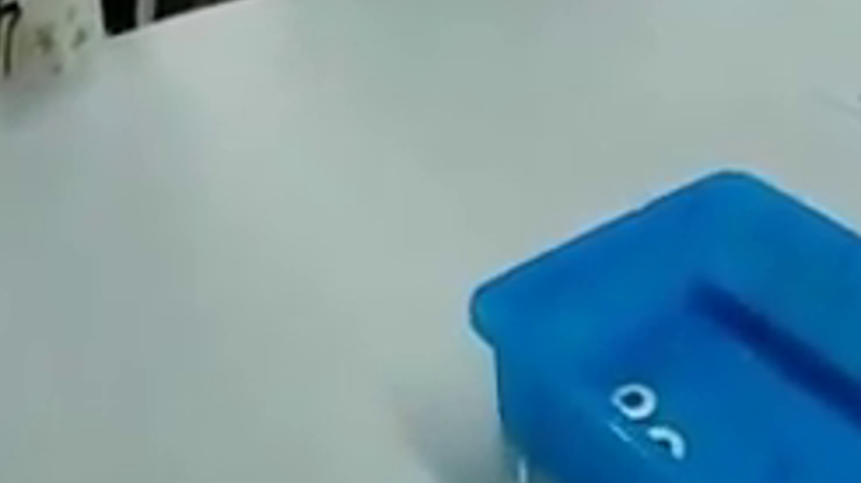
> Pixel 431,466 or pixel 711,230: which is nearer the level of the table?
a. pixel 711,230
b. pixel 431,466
b
